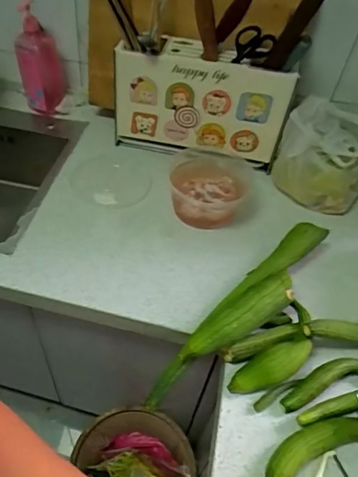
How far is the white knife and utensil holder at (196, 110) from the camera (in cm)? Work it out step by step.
Opposite edges: (114, 82), (289, 112)
True size ≈ 37.7 cm
Size in pixels = √((289 - 114)² + (112 - 82)²) = 178 px
Focal length ≈ 420 px
Depth = focal length · true size / size in pixels = 420 · 37.7 / 178 = 89.0 cm
